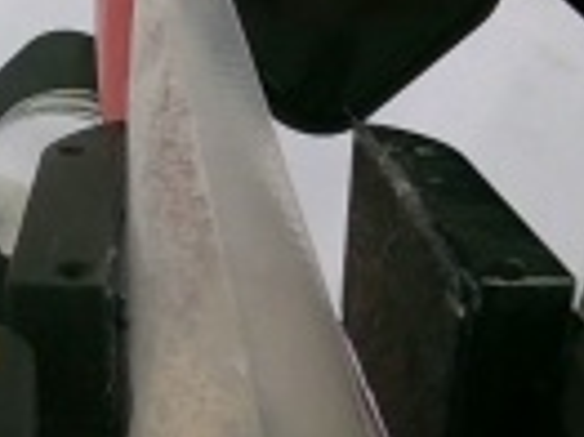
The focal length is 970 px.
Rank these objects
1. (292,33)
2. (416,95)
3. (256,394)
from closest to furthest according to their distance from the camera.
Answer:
(256,394), (292,33), (416,95)

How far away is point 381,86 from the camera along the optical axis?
22.5cm

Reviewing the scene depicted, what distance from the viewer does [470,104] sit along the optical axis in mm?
424

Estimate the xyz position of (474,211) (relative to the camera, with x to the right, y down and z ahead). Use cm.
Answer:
(1.6, -0.1, 9.3)

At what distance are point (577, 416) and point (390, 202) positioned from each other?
30 mm

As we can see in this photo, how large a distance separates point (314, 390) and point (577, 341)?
21 mm

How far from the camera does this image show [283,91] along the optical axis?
0.230 m

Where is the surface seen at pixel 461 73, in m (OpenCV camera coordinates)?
(0.071, -0.062, 0.429)

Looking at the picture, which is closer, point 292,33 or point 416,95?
point 292,33

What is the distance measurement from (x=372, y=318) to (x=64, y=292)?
1.47 inches

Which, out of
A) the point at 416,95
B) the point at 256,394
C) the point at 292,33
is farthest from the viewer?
the point at 416,95

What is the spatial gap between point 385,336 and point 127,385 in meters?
0.028

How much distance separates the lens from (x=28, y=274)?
0.078 metres

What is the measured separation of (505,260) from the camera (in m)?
0.084

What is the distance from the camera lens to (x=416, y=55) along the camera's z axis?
0.712 ft

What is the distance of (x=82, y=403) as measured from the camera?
0.079 metres

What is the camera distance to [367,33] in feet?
0.709

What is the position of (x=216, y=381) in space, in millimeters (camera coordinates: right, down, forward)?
(-7, 13, 81)

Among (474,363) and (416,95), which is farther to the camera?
(416,95)

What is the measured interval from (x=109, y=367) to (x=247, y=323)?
0.013 meters

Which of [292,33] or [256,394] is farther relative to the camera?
[292,33]

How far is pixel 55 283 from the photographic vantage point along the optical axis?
7.8 centimetres

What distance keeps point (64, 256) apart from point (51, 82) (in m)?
0.150
